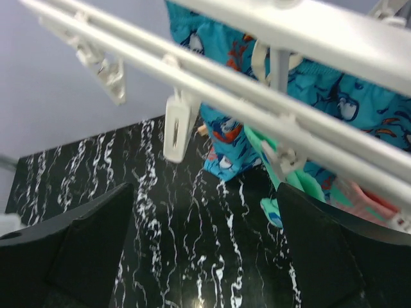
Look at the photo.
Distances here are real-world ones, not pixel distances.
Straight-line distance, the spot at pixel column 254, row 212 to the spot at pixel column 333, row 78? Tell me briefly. Around 14.1 in.
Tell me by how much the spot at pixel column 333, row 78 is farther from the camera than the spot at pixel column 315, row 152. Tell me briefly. 5.7 in.
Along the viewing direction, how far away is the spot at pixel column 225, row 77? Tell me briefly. Roughly 4.8 in.
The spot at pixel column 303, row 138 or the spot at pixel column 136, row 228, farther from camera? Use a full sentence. The more distant is the spot at pixel column 136, row 228.
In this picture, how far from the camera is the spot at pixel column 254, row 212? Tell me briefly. That's 21.7 in.
